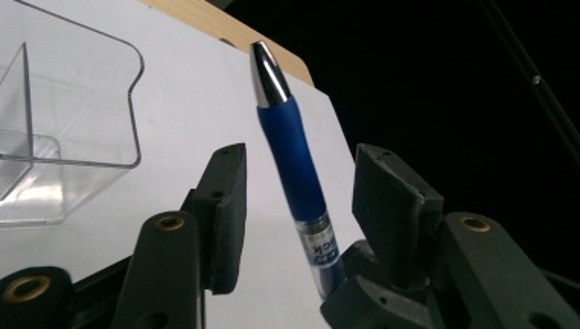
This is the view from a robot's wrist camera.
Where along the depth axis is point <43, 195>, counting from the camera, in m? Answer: Approx. 0.150 m.
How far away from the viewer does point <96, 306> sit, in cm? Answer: Approx. 6.2 cm.
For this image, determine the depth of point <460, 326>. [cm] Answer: Approx. 6.5 cm.
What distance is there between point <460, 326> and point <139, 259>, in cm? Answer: Approx. 6.3 cm.
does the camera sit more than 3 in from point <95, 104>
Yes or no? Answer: Yes.
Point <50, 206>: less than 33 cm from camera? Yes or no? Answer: Yes.
